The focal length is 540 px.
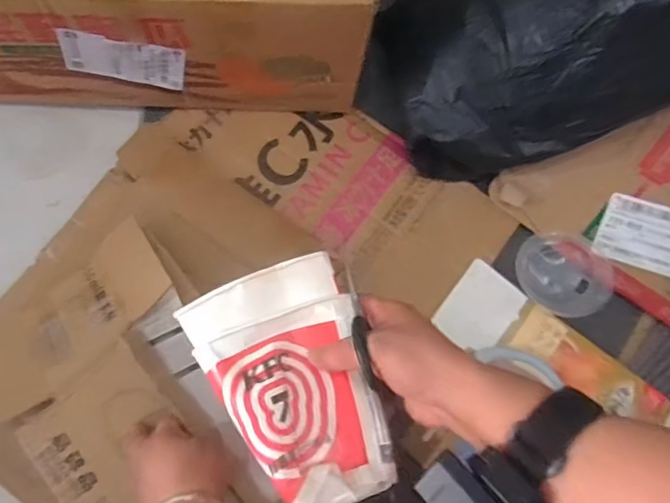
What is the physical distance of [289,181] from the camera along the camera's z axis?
61.7 cm

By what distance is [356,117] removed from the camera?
25.34 inches

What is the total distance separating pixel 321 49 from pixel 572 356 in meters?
0.417

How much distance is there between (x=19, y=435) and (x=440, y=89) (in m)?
0.547

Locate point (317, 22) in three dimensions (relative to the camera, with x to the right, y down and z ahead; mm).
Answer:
(-16, -205, 471)

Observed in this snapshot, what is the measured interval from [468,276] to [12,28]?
1.799ft

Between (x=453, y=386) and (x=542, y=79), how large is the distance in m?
0.350

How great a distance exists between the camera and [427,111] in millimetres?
587

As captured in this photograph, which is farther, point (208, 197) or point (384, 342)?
point (208, 197)

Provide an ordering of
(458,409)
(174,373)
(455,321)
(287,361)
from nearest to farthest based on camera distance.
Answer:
(458,409)
(287,361)
(174,373)
(455,321)

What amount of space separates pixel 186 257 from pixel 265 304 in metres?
0.191

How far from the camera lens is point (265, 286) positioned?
1.318 feet

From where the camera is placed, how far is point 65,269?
1.784 ft

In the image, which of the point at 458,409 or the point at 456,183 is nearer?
the point at 458,409

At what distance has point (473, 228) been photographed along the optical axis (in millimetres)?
645

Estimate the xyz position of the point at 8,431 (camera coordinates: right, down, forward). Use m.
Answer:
(-0.313, 0.173, 0.486)

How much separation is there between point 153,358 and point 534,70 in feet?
1.507

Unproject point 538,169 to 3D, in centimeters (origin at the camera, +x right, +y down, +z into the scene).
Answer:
(22.3, -9.3, 63.8)

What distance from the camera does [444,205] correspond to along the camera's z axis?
64.6cm

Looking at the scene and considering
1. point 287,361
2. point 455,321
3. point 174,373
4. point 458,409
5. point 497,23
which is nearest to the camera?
point 458,409

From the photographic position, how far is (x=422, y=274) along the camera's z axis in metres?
0.622

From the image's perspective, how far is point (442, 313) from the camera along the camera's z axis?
2.010ft

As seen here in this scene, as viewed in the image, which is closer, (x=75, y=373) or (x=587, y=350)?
(x=75, y=373)
